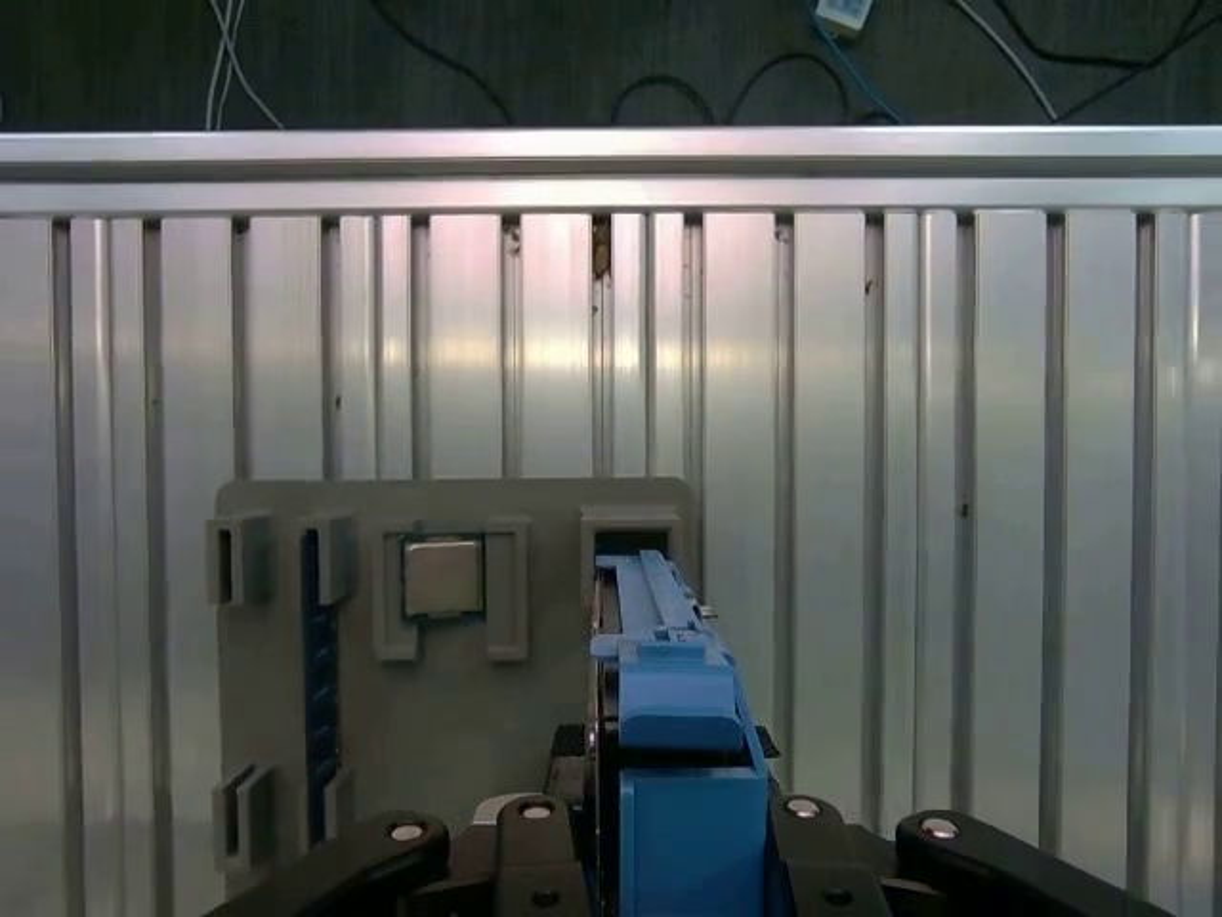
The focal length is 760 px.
Tell me if the small square chip would slide into a 6cm opening without touching the sides.

Yes

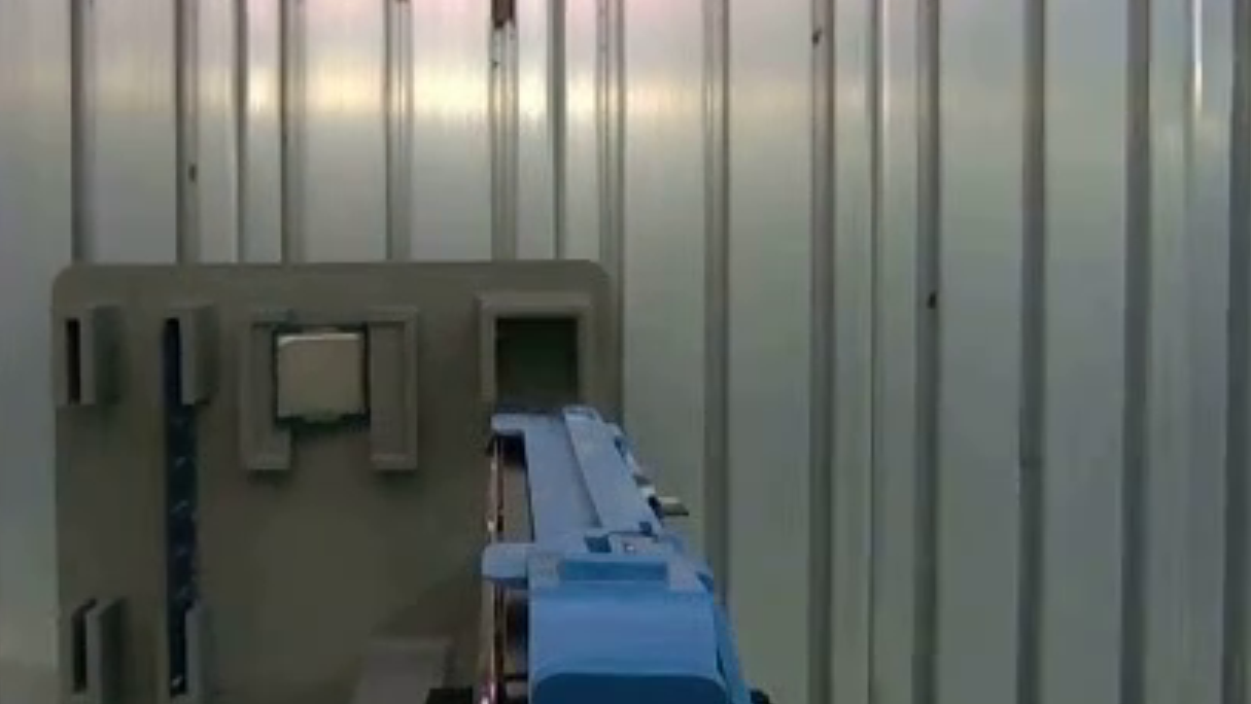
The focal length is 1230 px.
Tell me if the small square silver chip would slide into a 7cm opening without touching the sides.

Yes

